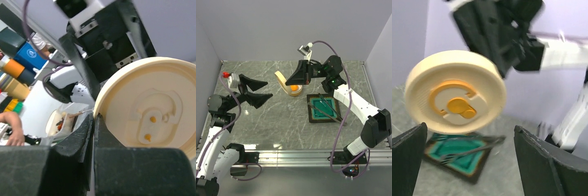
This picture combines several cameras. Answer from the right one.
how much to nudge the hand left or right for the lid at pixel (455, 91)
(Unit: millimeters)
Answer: 18 millimeters left.
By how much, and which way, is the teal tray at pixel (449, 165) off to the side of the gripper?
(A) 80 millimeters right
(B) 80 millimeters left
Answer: (B)
